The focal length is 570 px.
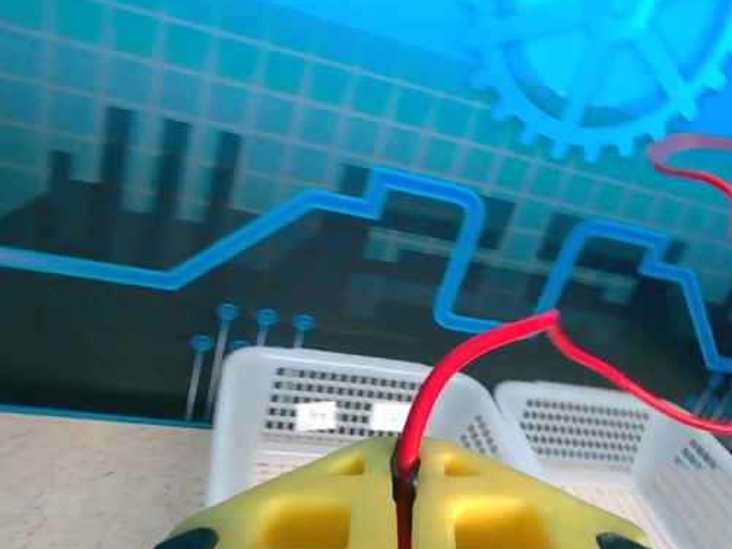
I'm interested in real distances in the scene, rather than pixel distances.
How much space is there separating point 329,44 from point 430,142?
0.12 meters

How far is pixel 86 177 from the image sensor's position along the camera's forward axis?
47.4 cm

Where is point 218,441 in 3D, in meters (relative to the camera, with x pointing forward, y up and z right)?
(0.430, -0.124, -0.109)

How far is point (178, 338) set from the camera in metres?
0.56

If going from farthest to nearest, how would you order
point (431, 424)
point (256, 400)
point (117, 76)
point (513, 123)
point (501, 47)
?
point (431, 424), point (256, 400), point (513, 123), point (501, 47), point (117, 76)

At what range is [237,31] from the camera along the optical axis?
1.443 ft

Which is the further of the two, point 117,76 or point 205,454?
point 205,454

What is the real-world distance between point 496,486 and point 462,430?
0.52 m

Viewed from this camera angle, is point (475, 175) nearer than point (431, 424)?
Yes

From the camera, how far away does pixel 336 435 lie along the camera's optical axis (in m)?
0.58

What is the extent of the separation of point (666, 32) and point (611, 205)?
0.546 feet

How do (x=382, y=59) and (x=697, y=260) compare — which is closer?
(x=382, y=59)

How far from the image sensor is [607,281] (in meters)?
0.61

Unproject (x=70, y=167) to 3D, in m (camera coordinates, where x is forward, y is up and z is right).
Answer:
(0.468, 0.087, -0.238)

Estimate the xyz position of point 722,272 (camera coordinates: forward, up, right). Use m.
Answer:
(0.627, 0.002, 0.409)

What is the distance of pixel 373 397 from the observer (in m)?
0.58

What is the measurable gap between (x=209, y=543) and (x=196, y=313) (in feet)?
1.66

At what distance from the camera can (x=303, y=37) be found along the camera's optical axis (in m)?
0.45

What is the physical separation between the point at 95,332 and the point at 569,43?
1.644 feet

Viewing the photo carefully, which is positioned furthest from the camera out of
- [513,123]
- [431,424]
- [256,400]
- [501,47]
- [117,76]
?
[431,424]

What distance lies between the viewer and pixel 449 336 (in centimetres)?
60.5

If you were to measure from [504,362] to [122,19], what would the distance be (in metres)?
0.49

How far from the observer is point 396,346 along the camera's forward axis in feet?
1.97
